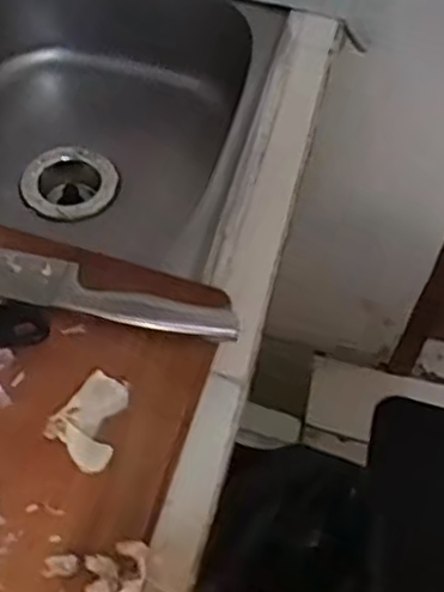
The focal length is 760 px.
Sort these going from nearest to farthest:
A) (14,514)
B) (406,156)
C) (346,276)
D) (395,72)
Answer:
(14,514) → (395,72) → (406,156) → (346,276)

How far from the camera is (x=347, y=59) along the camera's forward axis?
998mm

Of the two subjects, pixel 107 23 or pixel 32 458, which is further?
pixel 107 23

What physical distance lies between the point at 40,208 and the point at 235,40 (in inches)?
11.28

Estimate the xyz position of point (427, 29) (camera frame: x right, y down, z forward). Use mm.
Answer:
(251, -326, 924)

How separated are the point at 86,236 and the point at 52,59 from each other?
255 mm

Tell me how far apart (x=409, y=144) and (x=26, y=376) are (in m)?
0.87

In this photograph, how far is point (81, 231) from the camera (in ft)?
2.61

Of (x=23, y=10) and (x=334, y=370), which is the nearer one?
(x=23, y=10)

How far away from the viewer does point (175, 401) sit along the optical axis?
48.5 centimetres

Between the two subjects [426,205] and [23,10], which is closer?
[23,10]

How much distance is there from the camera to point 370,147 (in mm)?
1202

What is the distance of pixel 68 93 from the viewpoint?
911 millimetres

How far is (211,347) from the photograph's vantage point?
0.51 meters

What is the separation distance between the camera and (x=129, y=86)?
35.41 inches

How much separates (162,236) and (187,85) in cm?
20.4

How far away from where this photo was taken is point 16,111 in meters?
0.92

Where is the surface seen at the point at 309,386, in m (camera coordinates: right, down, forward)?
(0.171, 0.179, 1.573)

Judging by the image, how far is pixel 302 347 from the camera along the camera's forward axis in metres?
1.58

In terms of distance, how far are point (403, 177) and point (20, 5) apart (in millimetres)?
697

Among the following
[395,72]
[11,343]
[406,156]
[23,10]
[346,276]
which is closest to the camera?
[11,343]

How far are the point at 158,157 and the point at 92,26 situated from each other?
0.586 ft

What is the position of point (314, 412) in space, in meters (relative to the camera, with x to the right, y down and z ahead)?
(0.178, 0.225, 1.556)
